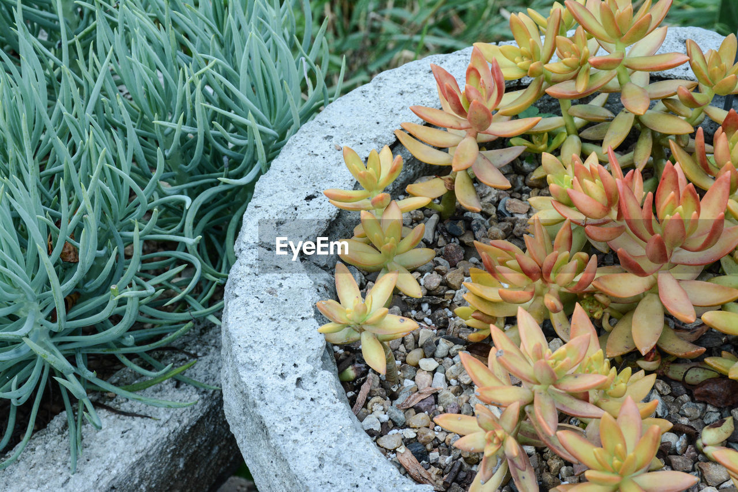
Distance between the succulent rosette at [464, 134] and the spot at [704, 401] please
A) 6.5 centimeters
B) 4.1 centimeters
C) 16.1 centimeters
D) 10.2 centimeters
C
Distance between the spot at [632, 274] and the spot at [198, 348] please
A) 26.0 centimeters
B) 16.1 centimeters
A
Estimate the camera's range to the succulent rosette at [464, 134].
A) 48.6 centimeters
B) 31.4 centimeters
A
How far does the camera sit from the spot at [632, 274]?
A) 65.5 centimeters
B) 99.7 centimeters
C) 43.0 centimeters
C
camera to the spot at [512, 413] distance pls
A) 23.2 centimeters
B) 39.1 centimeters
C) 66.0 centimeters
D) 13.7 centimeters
B
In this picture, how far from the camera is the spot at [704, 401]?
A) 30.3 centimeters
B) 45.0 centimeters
B
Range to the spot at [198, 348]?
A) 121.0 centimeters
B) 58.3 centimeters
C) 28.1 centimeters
B
